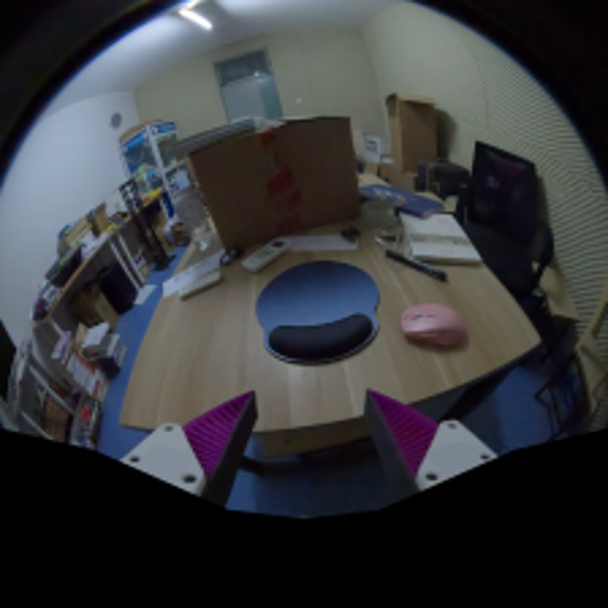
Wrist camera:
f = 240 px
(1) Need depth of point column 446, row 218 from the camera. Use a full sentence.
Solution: The camera is separated from point column 446, row 218 by 56.8 cm.
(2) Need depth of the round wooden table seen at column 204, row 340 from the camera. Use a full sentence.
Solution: The camera is separated from the round wooden table seen at column 204, row 340 by 41.7 cm.
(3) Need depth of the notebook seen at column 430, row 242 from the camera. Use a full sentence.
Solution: The camera is separated from the notebook seen at column 430, row 242 by 48.4 cm.
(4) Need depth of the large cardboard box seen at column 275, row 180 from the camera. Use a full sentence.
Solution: The camera is separated from the large cardboard box seen at column 275, row 180 by 54.2 cm.
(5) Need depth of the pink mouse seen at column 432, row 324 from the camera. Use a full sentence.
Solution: The camera is separated from the pink mouse seen at column 432, row 324 by 30.8 cm.
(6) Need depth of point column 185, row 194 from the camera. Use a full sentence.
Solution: The camera is separated from point column 185, row 194 by 59.3 cm.
